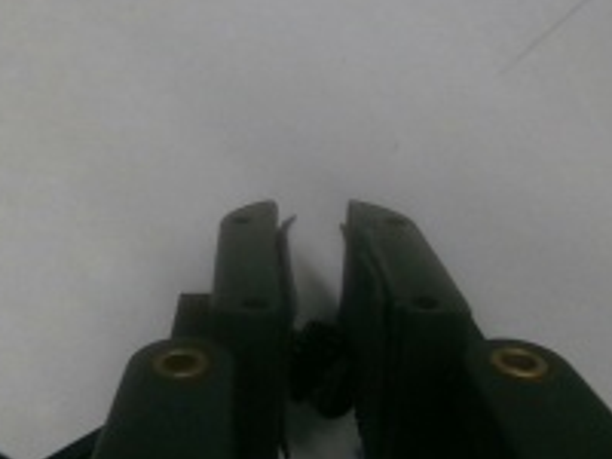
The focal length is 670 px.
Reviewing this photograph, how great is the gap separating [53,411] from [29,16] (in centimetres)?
8.4

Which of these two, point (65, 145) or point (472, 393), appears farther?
point (65, 145)

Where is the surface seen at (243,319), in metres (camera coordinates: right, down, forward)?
(-0.007, 0.010, 0.074)

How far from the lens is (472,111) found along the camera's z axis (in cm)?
13.3

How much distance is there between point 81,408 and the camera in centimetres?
10.3

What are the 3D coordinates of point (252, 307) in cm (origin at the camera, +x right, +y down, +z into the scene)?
(-0.6, 0.9, 7.5)

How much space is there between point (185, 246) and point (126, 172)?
0.75 inches

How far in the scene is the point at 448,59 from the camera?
0.139m

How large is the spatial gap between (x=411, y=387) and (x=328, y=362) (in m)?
0.018

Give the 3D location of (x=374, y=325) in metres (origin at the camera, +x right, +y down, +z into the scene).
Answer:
(0.008, 0.012, 0.080)

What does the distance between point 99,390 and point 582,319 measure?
0.267 feet

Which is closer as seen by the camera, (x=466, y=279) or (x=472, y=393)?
(x=472, y=393)

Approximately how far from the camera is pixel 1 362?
105mm

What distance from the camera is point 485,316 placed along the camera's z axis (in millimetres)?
115

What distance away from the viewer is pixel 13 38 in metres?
0.134

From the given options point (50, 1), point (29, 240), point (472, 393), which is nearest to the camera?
point (472, 393)

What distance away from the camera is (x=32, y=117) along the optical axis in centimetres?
12.6

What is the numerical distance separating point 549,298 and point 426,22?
0.063m

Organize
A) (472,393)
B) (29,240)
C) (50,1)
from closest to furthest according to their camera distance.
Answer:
1. (472,393)
2. (29,240)
3. (50,1)

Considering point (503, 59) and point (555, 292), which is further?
point (503, 59)

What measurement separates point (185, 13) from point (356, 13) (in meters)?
0.036

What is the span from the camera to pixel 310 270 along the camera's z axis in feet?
0.338

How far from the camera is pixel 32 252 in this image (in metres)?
0.114
